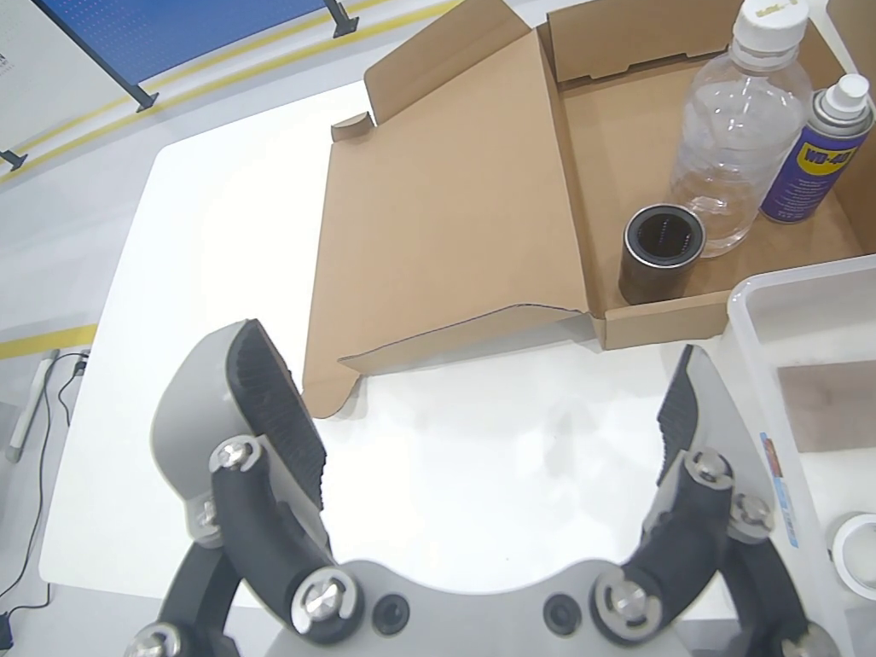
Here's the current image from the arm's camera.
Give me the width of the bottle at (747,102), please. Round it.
6 cm
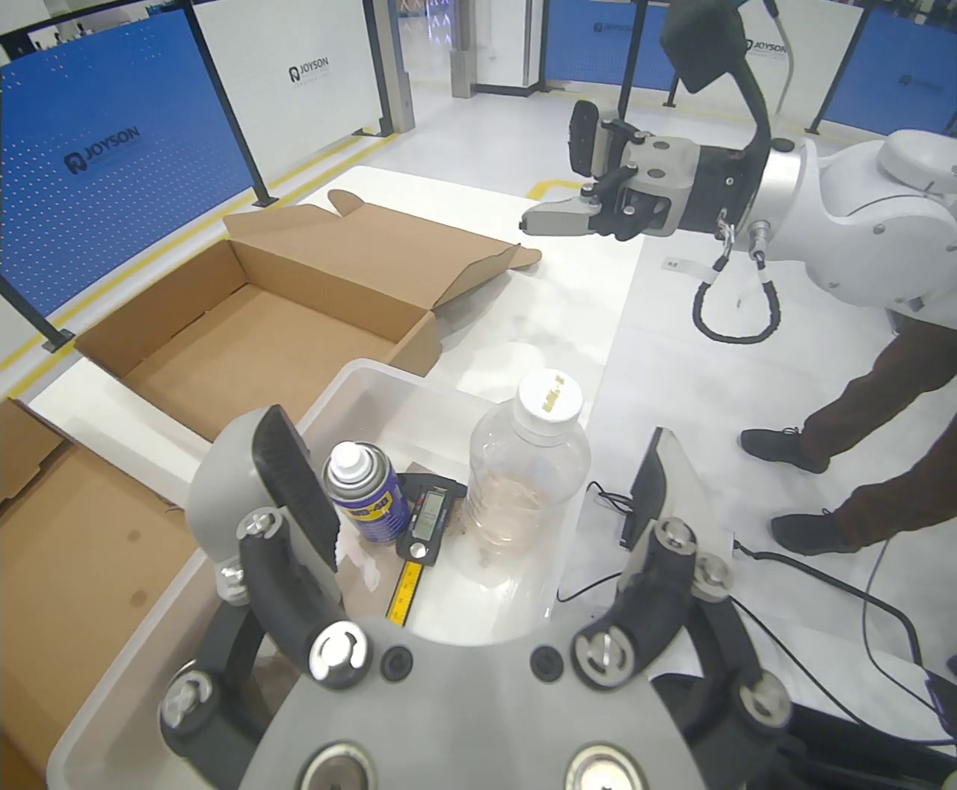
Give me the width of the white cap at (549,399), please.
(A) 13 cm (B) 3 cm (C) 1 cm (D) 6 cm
(B) 3 cm
